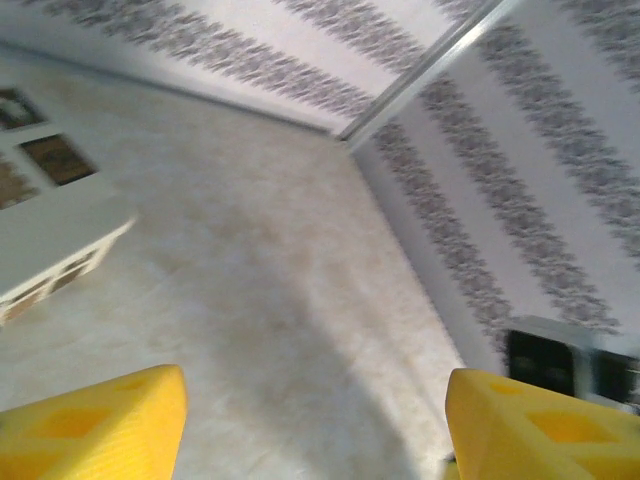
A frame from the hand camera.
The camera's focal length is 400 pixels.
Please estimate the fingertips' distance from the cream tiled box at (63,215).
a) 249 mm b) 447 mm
a
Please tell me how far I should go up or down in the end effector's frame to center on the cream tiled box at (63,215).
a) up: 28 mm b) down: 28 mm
b
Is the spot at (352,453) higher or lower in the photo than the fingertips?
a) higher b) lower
b
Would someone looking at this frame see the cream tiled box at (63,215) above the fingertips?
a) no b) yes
b
